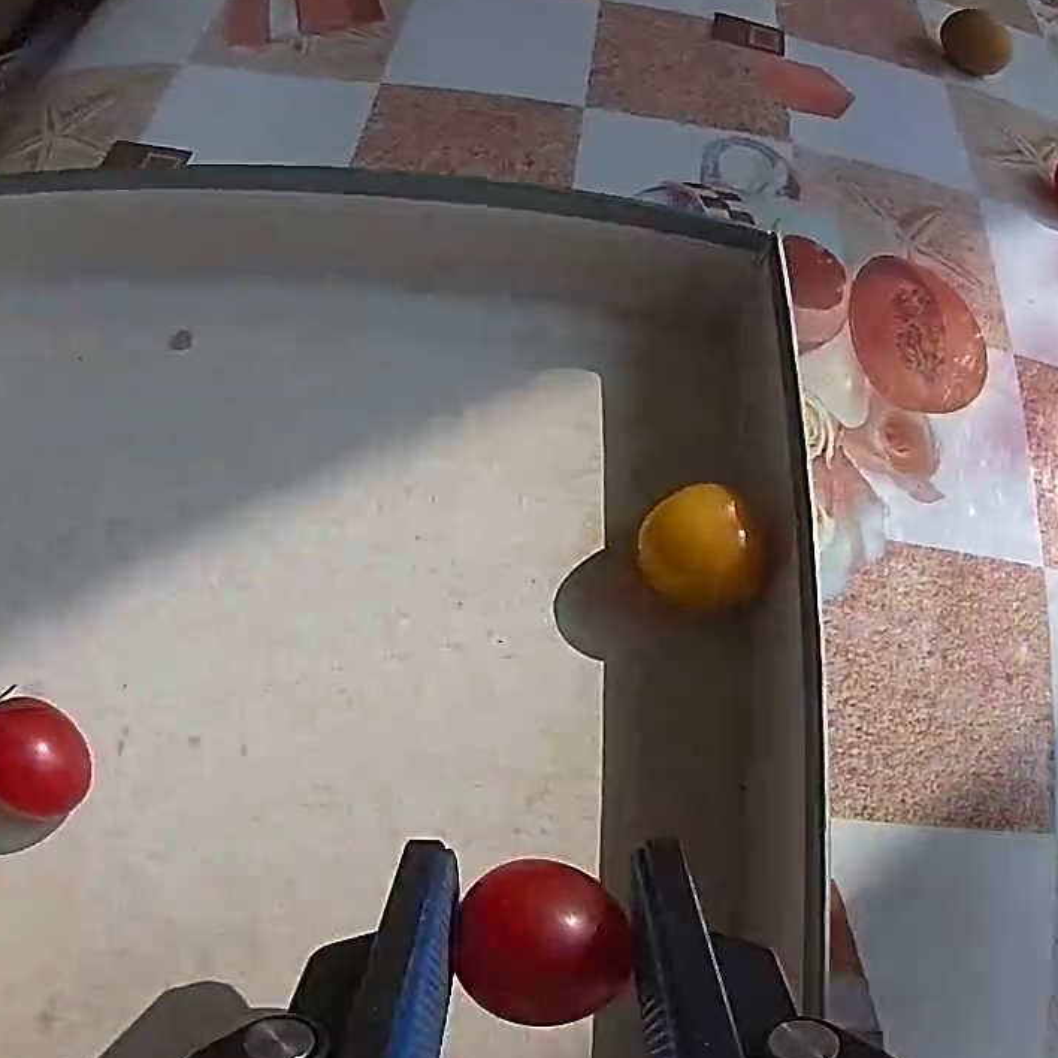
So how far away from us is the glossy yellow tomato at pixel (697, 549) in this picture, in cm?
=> 17.0 centimetres
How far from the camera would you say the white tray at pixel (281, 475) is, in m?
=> 0.186 metres
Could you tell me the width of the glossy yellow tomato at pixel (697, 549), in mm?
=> 24 millimetres
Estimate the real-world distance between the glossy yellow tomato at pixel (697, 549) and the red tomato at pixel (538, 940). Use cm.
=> 8.8 centimetres
